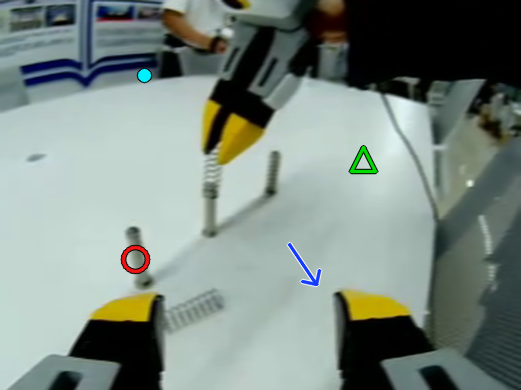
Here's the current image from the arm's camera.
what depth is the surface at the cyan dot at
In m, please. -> 2.324 m
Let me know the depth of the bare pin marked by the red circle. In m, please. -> 0.204 m
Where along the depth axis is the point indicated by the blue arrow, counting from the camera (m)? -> 0.250 m
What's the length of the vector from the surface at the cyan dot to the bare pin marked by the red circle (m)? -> 2.598 m
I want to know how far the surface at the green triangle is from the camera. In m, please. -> 0.528 m
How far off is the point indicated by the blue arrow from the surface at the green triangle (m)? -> 0.348 m
